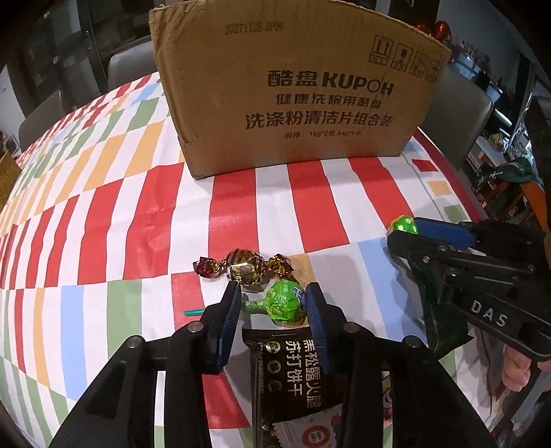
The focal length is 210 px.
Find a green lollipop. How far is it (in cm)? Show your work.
Position in the image: (282, 302)
Opposite edges: (271, 319), (278, 280)
Size in the image = √((278 − 271)² + (319 − 280)²) = 40 px
True size ≈ 2.3 cm
Depth = focal length × true size ÷ size in the image = 210 × 2.3 ÷ 40 = 12.1 cm
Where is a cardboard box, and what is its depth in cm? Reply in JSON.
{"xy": [264, 83], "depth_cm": 11.2}
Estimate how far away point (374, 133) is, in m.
0.170
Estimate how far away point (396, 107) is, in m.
0.140
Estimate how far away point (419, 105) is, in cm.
13.7
